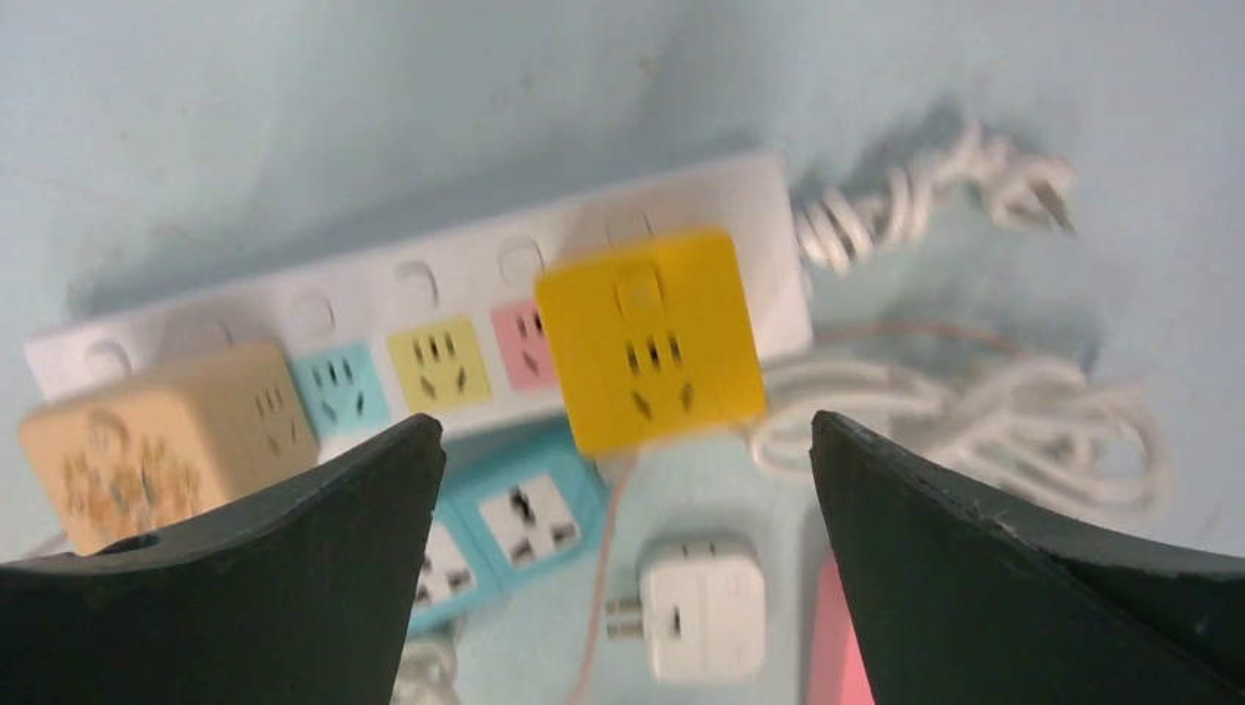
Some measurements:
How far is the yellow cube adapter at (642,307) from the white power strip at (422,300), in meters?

0.101 m

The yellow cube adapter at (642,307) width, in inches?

2.3 in

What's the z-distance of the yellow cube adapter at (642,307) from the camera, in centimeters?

18.1 cm

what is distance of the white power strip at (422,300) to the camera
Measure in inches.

9.4 in

